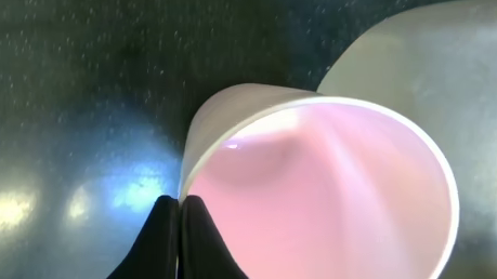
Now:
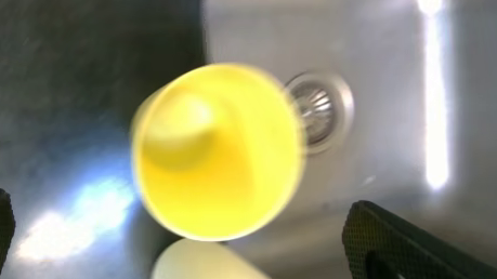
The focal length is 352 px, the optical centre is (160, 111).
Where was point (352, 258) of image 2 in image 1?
on the gripper
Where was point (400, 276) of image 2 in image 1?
on the gripper
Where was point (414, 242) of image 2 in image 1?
on the gripper
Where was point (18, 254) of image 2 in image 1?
out of view
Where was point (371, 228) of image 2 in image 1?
on the gripper
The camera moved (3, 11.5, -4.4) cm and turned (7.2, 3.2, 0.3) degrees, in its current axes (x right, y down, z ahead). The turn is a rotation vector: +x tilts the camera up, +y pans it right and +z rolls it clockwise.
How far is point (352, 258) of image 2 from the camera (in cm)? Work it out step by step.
Match in image 1: it moves with the camera, so can't triangulate
Estimated depth ≈ 9.5 cm
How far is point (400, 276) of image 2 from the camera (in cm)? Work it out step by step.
Match in image 1: it moves with the camera, so can't triangulate
Estimated depth ≈ 7.4 cm
